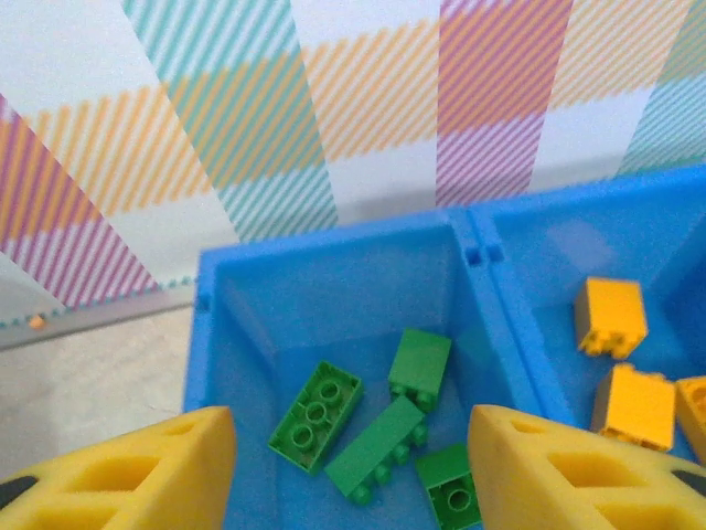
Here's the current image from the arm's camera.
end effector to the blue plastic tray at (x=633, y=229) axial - 6.7 inches
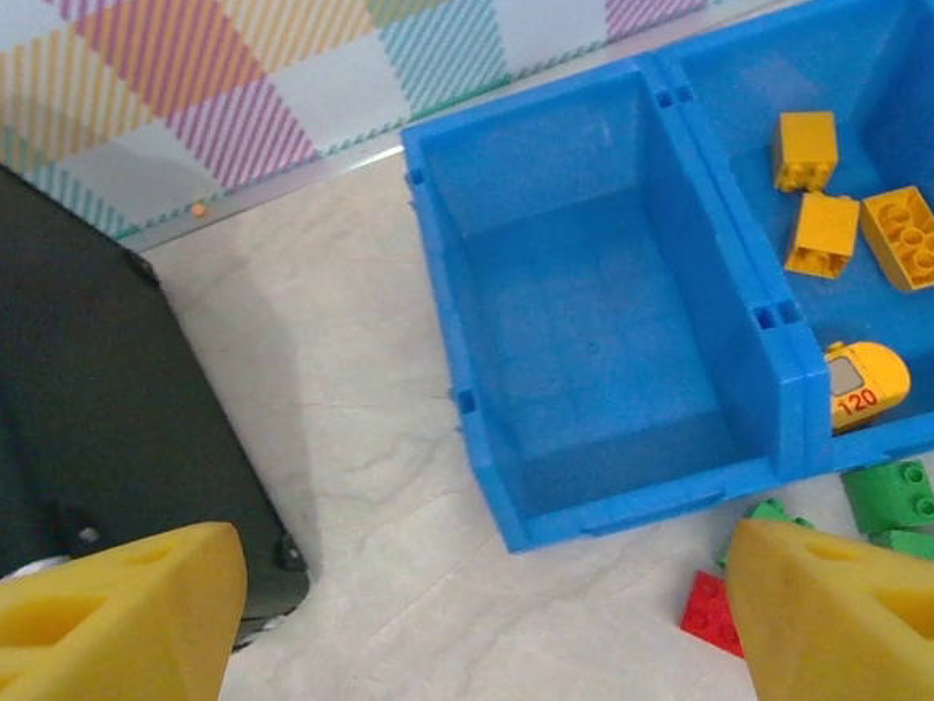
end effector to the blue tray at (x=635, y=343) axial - 11.4 inches
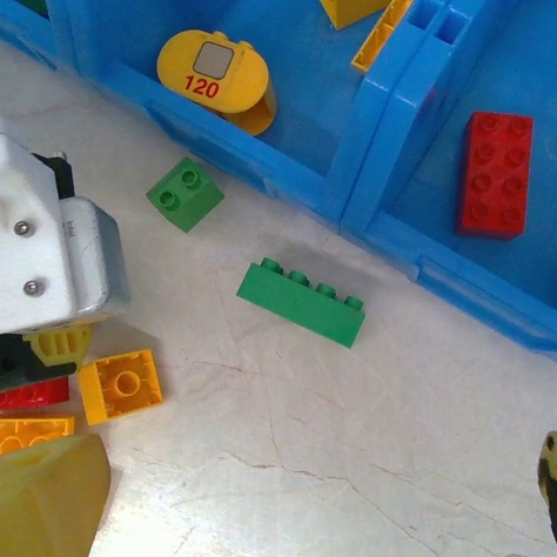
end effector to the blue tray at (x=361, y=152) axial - 4.2 inches
